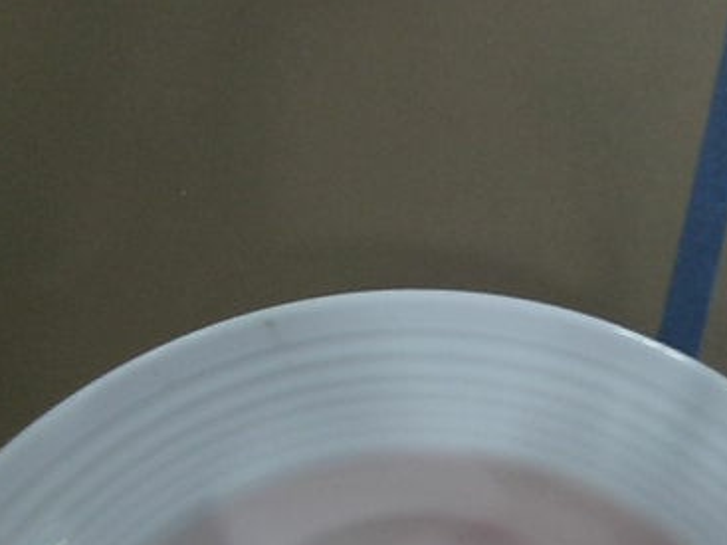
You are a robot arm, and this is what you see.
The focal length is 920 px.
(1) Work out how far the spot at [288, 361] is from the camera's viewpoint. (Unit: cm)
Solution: approx. 16.4 centimetres
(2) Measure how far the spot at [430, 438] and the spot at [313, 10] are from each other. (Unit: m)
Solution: approx. 0.103 metres
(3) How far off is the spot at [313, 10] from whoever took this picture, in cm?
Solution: approx. 21.2 centimetres
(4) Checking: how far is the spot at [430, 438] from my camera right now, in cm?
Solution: approx. 16.6 centimetres
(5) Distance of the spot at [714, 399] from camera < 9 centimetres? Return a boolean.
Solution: false
